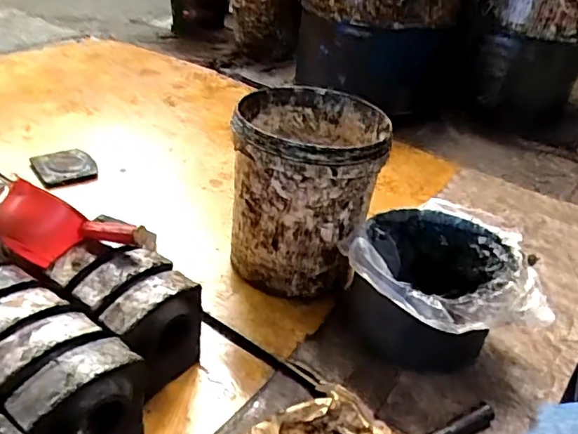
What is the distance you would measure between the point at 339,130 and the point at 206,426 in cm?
59.5

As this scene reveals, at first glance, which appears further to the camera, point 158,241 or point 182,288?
point 158,241

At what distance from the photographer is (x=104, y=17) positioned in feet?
7.240

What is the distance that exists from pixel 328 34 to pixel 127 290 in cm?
94.9

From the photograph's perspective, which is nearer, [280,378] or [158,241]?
[280,378]

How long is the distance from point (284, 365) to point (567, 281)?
628 mm

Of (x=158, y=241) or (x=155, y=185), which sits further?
(x=155, y=185)

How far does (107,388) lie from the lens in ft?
2.235

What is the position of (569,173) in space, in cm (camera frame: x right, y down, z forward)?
(72.2, -11.3, 139.7)

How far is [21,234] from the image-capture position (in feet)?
2.735

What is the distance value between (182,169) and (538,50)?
93.7 centimetres

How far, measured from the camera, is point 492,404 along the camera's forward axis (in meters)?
0.865

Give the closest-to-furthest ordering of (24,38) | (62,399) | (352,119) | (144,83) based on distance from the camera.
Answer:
(62,399) < (352,119) < (144,83) < (24,38)

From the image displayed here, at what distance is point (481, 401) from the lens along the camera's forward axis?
2.836ft

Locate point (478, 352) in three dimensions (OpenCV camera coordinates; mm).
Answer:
(335, 239, 959)

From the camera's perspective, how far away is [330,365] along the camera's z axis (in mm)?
923

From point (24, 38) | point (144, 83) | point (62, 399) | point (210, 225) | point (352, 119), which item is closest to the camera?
point (62, 399)

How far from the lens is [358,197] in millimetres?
945

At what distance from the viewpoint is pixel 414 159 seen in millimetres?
1400

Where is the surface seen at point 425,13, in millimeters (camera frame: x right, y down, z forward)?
(332, -494, 1323)

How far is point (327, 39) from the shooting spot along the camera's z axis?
4.839 feet

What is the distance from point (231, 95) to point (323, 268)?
81.2 cm

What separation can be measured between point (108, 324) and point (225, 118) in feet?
2.866
